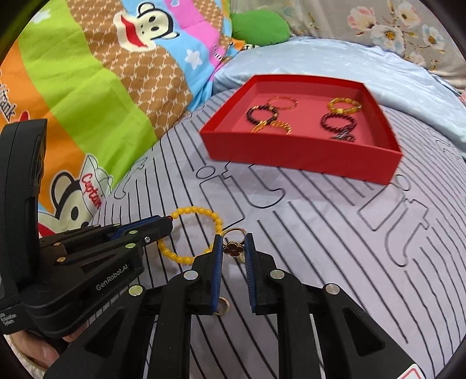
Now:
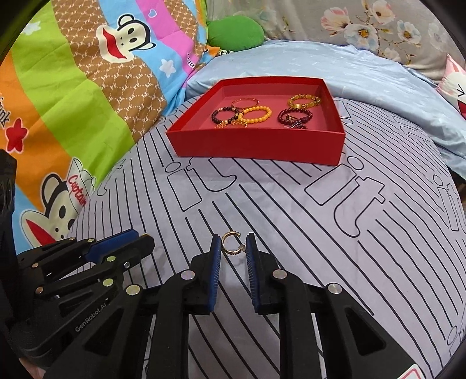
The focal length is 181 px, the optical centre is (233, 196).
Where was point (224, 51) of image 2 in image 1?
[250, 45]
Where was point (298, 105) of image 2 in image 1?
[340, 110]
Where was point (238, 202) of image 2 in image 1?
[289, 224]
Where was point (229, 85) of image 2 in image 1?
[262, 81]
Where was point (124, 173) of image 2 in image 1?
[146, 175]
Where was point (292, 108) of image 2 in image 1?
[334, 112]
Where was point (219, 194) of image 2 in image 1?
[266, 212]
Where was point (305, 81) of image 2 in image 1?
[345, 84]
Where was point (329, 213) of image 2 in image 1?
[382, 240]
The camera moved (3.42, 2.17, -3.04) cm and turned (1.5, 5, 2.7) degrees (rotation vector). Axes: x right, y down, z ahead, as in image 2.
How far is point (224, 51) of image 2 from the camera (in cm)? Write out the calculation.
Same point in image 1: (250, 45)
Lens distortion: too large to triangulate
Depth ≈ 72.3 cm
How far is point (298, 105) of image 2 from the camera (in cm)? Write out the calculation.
Same point in image 1: (340, 110)
Lens distortion: too large to triangulate
Depth ≈ 30.0 cm
